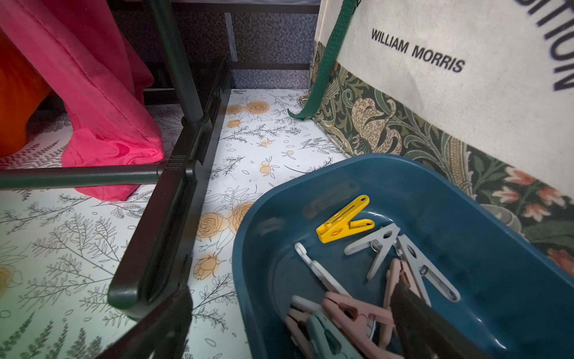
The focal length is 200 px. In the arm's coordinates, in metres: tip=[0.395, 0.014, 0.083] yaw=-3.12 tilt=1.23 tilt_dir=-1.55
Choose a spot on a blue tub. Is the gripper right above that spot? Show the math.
Blue tub: at (513, 313)
Spot straight below the gripper: (290, 323)
Gap right in the image: about 0.140 m
Gap up in the image: about 0.003 m
Image right, in the arm's axes = (cos(yaw), sin(yaw)) = (cos(-3.12), sin(-3.12)) = (-1.000, -0.022)
Image up, in the arm's axes = (-sin(yaw), cos(yaw)) = (0.022, -1.000)
Move = gap right * image right + gap up * image up = 0.140 * (-1.000, -0.022) + 0.003 * (0.022, -1.000) = (-0.140, -0.006) m
New position = tip + move = (0.395, 0.014) + (-0.140, -0.006) = (0.255, 0.008) m
Distance to move = sqrt((-0.140)^2 + (-0.006)^2) = 0.140 m
Lined up (within 0.02 m)? 0.140 >= 0.02, so no
